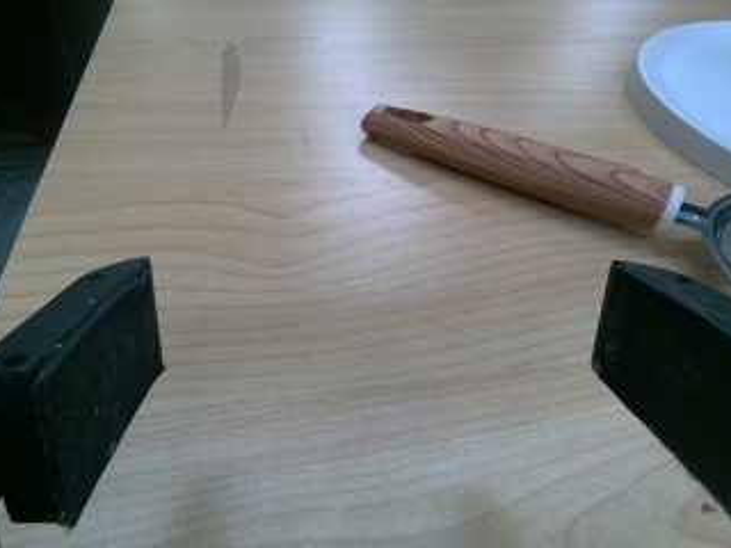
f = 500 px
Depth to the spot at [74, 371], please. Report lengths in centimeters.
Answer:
6.4
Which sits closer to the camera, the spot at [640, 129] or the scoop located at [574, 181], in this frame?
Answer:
scoop located at [574, 181]
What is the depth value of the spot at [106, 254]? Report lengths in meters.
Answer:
0.159
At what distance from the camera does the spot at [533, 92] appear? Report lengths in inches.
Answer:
10.4
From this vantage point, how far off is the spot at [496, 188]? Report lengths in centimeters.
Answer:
20.2
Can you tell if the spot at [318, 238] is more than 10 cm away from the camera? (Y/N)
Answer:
Y
